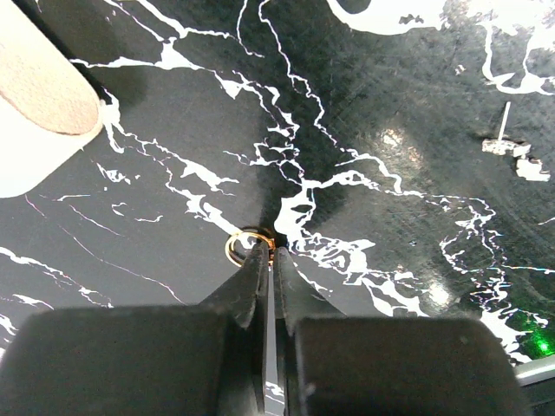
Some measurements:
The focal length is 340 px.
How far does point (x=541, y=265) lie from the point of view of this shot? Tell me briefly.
Relative to the camera, point (x=541, y=265) sits at a depth of 13.6 cm.
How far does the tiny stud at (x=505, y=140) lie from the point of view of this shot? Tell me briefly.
Relative to the camera, the tiny stud at (x=505, y=140) sits at a depth of 10.6 cm.
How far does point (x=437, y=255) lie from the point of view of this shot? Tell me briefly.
Relative to the camera, point (x=437, y=255) sits at a depth of 14.0 cm.
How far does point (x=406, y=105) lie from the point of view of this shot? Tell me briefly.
Relative to the camera, point (x=406, y=105) sits at a depth of 10.6 cm.
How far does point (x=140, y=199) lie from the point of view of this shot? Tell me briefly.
Relative to the camera, point (x=140, y=199) sits at a depth of 14.3 cm.
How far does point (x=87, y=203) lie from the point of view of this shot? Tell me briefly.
Relative to the camera, point (x=87, y=203) sits at a depth of 14.9 cm.
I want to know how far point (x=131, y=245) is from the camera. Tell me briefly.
Along the camera's viewing axis, point (x=131, y=245) is 16.1 cm out.
